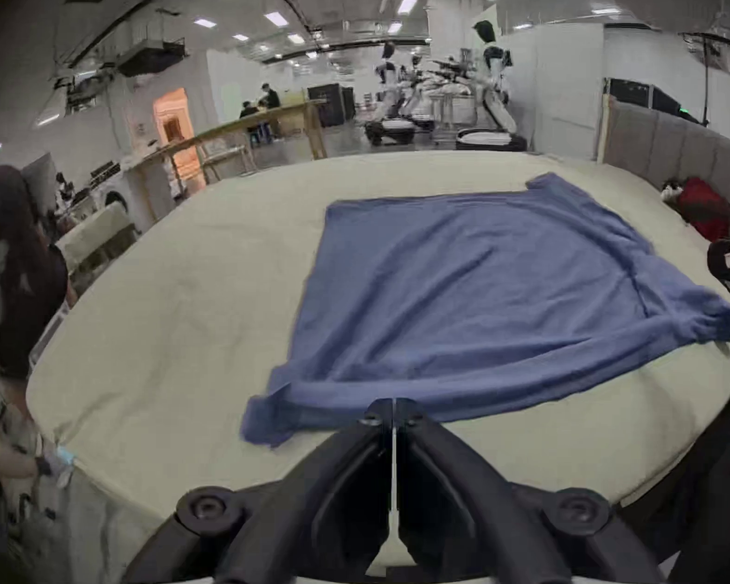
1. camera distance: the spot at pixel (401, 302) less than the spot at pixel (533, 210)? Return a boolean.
true
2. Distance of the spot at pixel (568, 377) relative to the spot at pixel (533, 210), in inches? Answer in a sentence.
My estimate is 15.0 in.
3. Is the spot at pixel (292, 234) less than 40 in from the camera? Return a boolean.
true
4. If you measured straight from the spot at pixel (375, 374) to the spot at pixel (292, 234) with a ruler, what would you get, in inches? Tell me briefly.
13.1 in or so.
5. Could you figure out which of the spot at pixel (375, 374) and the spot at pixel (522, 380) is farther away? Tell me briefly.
The spot at pixel (375, 374).
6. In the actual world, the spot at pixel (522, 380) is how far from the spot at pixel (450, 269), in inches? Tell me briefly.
6.8 in or so.
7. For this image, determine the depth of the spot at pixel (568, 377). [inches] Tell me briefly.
Roughly 6.9 in from the viewpoint.
